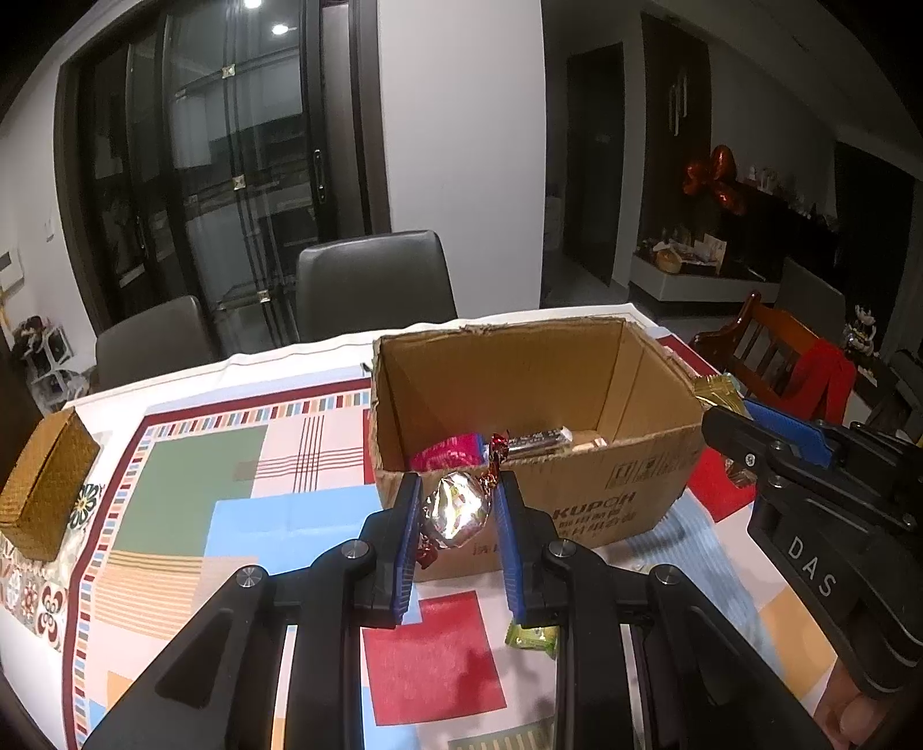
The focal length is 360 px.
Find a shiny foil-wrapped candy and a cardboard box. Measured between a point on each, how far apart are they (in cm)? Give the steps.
Shiny foil-wrapped candy: at (456, 509), depth ~ 10.7 cm
Cardboard box: at (578, 373), depth ~ 33.3 cm
Difference across the image ~ 13.0 cm
Depth difference = 33.3 - 10.7 = 22.6 cm
Straight-line distance = sqrt(difference across the image**2 + depth difference**2) = sqrt(13.0**2 + 22.6**2) = 26.1 cm
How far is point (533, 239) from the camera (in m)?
1.299
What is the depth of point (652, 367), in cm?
27.6
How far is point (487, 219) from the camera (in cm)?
121.5
